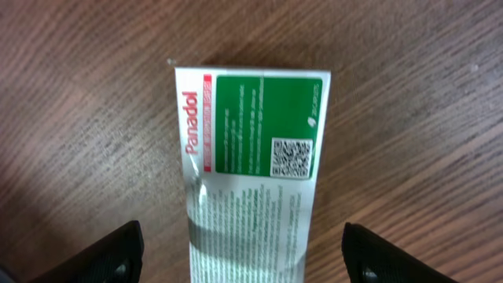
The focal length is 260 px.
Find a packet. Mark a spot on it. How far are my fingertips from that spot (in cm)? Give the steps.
Where the fingertips would meet: pixel (248, 234), depth: about 9.5 cm
Packet: pixel (252, 111), depth: about 8.4 cm
Forward = object depth - fingertip depth = 8.4 - 9.5 = -1.1 cm
Right of the fingertips: about 0.1 cm
Down from the fingertips: about -4.4 cm
Straight-line distance = sqrt(forward^2 + right^2 + down^2) = sqrt((-1.1)^2 + 0.1^2 + (-4.4)^2) = 4.5 cm
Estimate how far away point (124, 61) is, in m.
0.111
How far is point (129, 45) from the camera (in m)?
0.109
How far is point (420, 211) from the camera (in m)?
0.118
